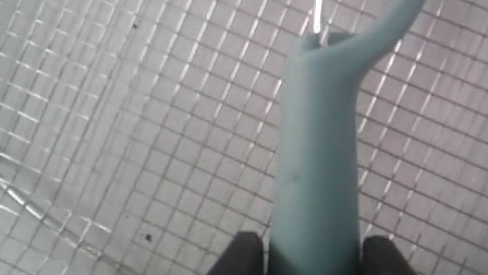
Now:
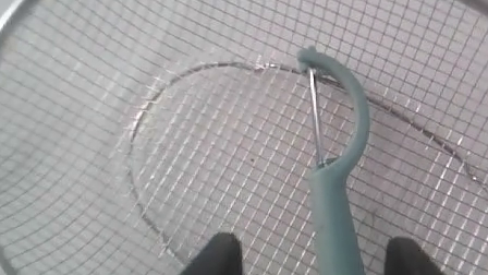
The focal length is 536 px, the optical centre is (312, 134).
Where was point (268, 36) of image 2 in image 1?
out of view
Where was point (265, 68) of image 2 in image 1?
out of view
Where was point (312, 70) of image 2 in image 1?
out of view
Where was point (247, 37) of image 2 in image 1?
out of view
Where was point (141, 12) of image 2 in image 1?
out of view
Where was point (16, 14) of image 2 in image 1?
out of view
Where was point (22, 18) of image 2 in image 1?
out of view
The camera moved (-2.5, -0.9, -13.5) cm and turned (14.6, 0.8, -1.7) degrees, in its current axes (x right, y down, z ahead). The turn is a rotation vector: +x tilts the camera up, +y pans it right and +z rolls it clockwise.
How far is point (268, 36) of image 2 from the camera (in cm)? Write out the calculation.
Match in image 1: out of view, so can't triangulate
Depth ≈ 29.2 cm
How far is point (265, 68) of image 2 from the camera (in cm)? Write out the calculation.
Match in image 1: out of view, so can't triangulate
Depth ≈ 29.6 cm
